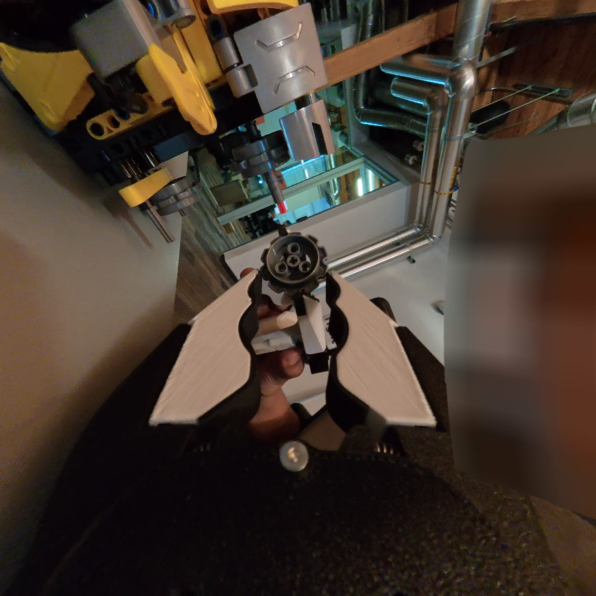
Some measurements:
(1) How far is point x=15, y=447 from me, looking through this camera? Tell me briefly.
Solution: 6.2 cm.
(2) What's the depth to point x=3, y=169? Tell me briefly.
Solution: About 8.7 cm.
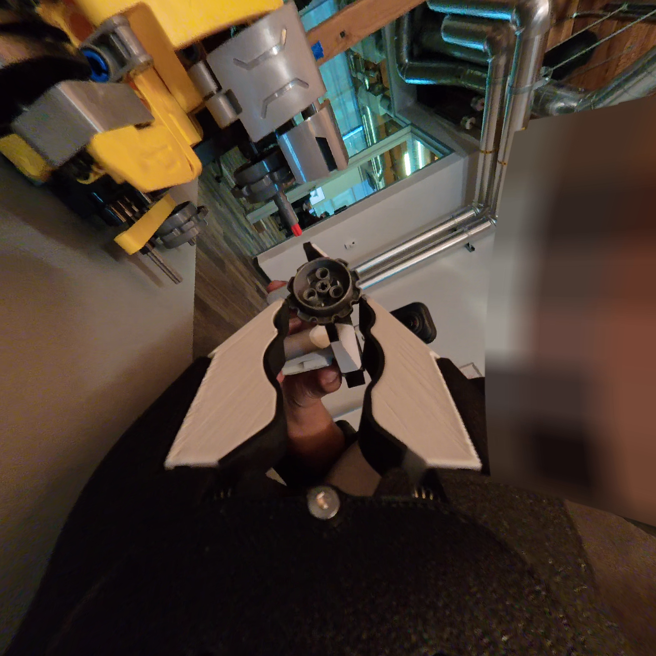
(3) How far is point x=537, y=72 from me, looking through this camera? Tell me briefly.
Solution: 177.9 cm.
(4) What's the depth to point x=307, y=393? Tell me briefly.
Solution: About 26.5 cm.
